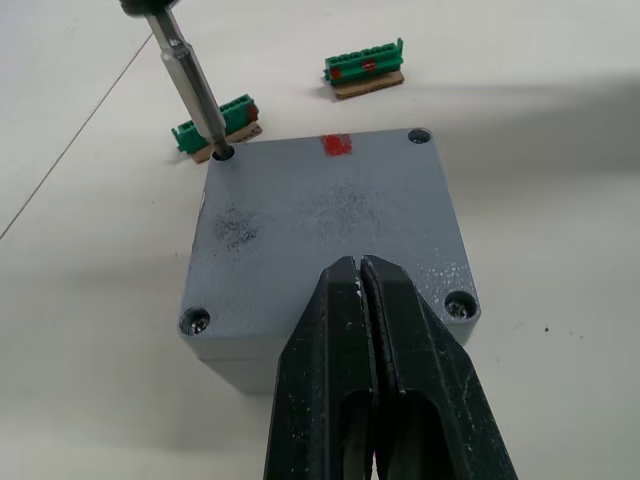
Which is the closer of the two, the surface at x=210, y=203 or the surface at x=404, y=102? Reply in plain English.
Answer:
the surface at x=210, y=203
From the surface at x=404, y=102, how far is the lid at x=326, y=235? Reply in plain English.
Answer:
Looks like 156 mm.
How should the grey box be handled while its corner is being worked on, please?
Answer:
Keep it flat and steady
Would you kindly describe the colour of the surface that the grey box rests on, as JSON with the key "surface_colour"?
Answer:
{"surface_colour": "white"}
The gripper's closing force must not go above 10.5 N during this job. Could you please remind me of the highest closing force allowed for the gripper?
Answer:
The highest closing force allowed is 10.5 N.
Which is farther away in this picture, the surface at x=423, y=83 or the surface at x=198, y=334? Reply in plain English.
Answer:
That's the surface at x=423, y=83.
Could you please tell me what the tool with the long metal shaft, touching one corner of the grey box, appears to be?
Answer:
A screwdriver or driver bit
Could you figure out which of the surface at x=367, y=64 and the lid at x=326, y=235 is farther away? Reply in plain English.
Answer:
It would be the surface at x=367, y=64.
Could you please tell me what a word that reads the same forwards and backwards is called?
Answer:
A word that reads the same forwards and backwards is called a palindrome.
